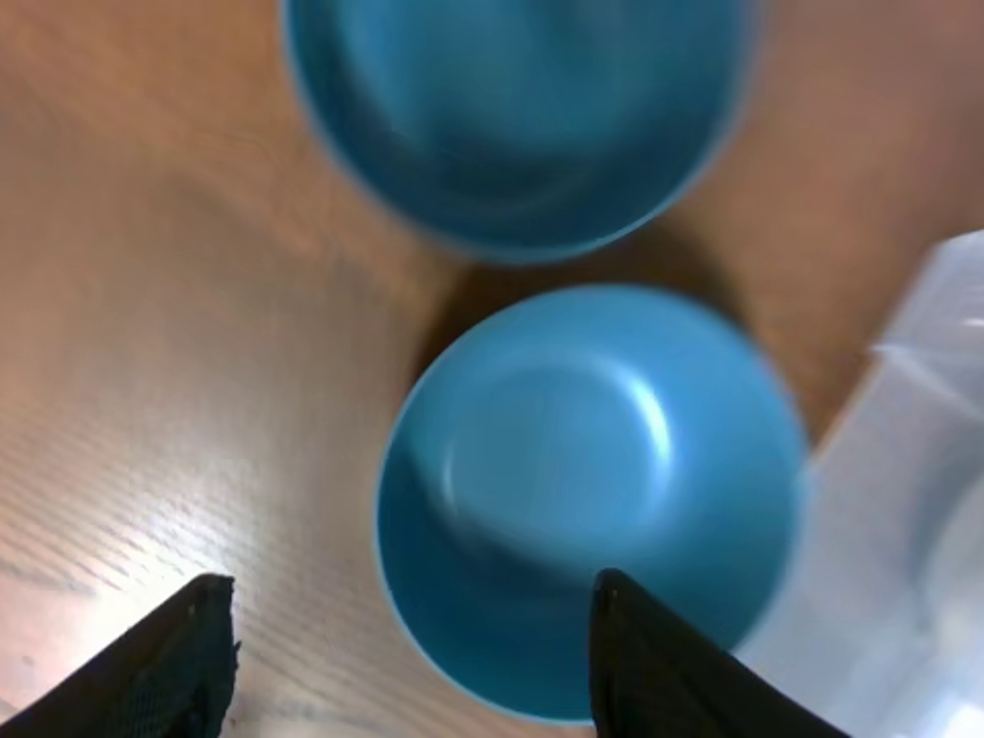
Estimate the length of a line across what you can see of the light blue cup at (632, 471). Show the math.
Actual span ≈ 16.7 cm
Opposite edges: (388, 596), (787, 393)
Span in pixels = sqrt((787 - 388)^2 + (596 - 393)^2) = 448 px
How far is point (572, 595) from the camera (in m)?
0.313
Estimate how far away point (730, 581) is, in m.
0.276
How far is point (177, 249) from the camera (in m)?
0.287
